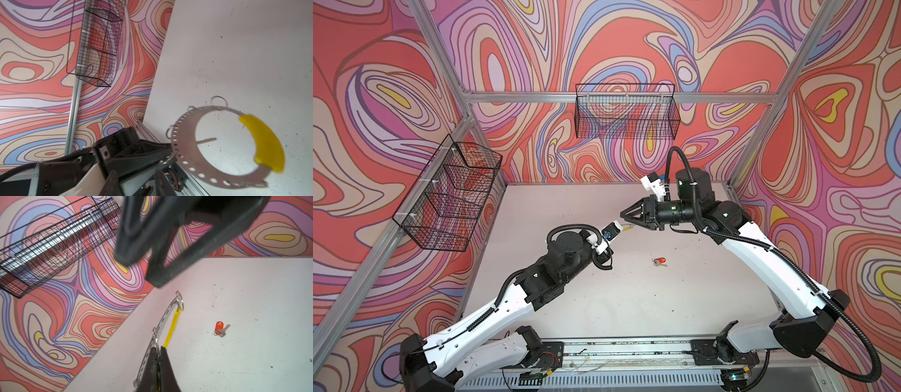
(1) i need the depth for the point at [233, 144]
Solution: roughly 405 millimetres
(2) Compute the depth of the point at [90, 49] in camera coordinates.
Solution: roughly 547 millimetres
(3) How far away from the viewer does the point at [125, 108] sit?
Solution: roughly 747 millimetres
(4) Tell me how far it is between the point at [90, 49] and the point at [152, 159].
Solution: roughly 552 millimetres
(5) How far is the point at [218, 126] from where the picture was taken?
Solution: roughly 443 millimetres
